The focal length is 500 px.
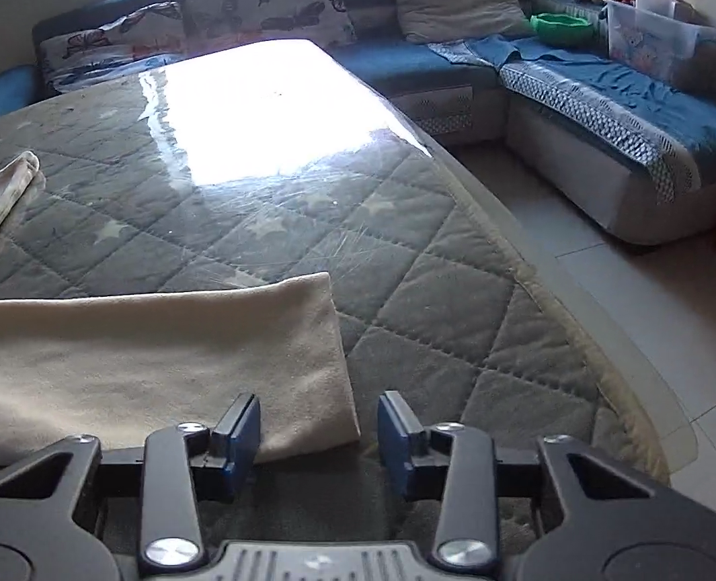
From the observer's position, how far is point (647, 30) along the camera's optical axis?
1368 mm

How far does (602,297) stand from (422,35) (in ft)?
4.230

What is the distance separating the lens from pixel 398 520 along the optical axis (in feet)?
0.457

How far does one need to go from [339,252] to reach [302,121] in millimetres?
181

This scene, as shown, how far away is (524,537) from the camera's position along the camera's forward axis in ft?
0.397

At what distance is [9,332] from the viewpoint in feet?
0.647

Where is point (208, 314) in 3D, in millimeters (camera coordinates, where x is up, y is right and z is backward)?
(-10, -61, -199)

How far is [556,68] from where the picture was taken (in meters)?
1.459

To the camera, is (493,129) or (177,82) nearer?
(177,82)

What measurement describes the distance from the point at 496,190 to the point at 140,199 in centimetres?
142.9

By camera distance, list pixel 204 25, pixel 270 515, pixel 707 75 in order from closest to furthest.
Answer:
pixel 270 515 → pixel 707 75 → pixel 204 25

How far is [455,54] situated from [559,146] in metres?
0.547

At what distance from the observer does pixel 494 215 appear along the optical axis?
0.868ft

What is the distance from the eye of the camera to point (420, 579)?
52 millimetres

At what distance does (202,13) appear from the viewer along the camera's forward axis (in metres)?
1.681

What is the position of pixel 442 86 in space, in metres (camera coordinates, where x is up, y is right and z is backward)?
(0.678, 0.289, -1.565)

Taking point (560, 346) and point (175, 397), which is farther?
point (560, 346)

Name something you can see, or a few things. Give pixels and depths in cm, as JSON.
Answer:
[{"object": "blue sofa", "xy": [452, 68], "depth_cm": 155.5}]
